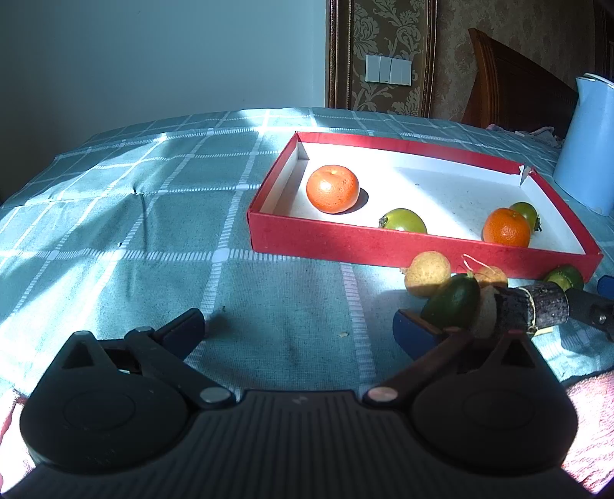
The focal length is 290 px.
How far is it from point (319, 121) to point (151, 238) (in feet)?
1.268

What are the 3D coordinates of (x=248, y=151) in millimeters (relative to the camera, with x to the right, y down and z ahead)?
(-68, -125, 373)

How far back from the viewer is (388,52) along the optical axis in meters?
0.718

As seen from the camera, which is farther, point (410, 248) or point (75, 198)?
point (75, 198)

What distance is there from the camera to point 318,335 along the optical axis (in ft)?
0.492

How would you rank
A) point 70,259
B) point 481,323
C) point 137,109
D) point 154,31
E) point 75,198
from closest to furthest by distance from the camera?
1. point 481,323
2. point 70,259
3. point 75,198
4. point 154,31
5. point 137,109

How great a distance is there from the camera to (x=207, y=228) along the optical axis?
228mm

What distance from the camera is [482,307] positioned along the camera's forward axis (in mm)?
125

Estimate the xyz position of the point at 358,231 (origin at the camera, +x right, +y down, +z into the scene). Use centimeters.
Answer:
(3.7, -0.7, 17.3)

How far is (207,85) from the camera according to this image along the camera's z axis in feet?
2.330

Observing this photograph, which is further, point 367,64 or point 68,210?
point 367,64

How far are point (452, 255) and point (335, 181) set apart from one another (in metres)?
0.105

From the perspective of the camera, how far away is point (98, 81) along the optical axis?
0.591 meters

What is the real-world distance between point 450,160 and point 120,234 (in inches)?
14.56

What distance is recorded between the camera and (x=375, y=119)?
0.519 meters

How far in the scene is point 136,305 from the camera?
161mm

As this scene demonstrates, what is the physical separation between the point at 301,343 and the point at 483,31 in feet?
4.501

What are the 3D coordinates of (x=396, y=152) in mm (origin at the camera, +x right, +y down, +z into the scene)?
(117, -108, 317)

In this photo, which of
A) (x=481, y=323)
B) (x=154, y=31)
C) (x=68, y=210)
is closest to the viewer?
(x=481, y=323)

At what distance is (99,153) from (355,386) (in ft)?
1.813

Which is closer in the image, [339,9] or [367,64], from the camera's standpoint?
[339,9]

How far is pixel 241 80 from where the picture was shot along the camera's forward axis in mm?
721

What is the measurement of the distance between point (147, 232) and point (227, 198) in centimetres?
8.2
